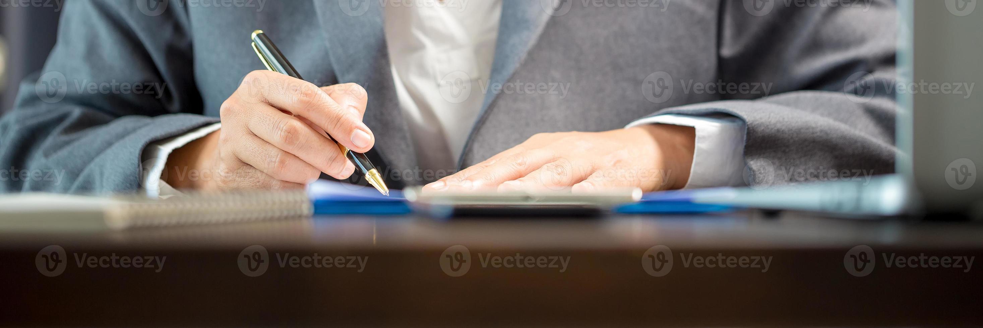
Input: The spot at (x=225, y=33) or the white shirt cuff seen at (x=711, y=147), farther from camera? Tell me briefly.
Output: Looks like the spot at (x=225, y=33).
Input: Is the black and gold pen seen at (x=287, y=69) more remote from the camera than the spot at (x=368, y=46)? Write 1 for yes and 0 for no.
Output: 0
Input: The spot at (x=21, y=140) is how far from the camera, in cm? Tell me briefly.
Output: About 51.0 cm from the camera.
